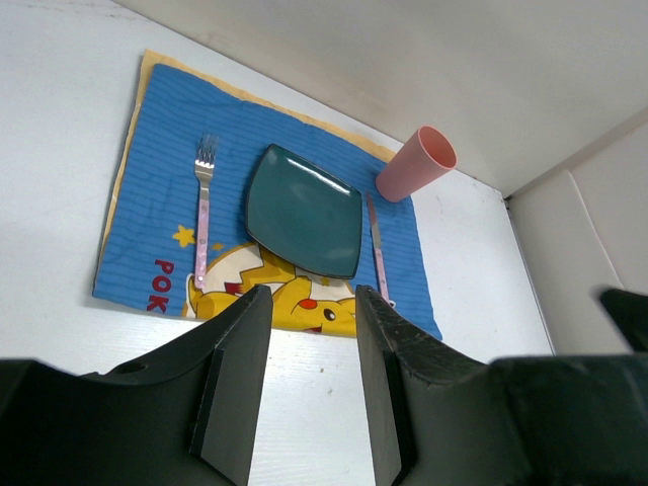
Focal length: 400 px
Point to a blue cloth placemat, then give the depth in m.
167,131, 0.502 m
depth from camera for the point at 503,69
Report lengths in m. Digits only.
0.696
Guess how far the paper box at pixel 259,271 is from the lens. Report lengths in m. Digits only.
not visible
